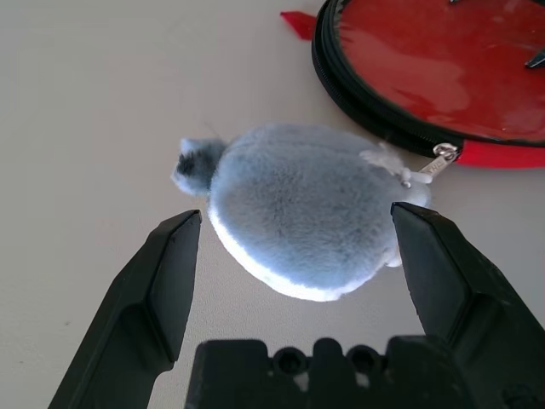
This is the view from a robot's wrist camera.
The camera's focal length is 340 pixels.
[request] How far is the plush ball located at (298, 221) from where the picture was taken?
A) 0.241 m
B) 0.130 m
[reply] B
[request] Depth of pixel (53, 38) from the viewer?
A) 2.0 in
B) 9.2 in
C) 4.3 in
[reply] B
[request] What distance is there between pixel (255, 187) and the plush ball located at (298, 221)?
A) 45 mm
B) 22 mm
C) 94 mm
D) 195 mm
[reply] B
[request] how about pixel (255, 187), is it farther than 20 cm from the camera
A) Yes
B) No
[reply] B
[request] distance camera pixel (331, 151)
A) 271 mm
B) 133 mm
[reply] B
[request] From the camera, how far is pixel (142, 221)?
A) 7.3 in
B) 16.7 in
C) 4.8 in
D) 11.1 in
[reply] A
